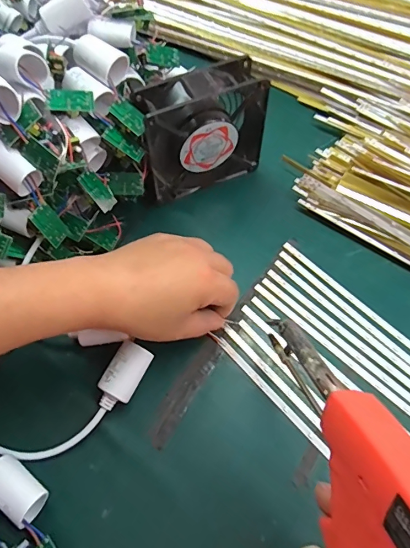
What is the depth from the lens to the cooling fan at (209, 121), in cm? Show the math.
Opposite edges: (143, 140), (268, 99)
True span across the line of sight ≈ 12.6 cm
Span in the image = √((268 − 143)² + (140 − 99)²) = 132 px
Focal length ≈ 420 px
Distance = focal length × true span / span in the image = 420 × 12.6 / 132 = 40.1 cm
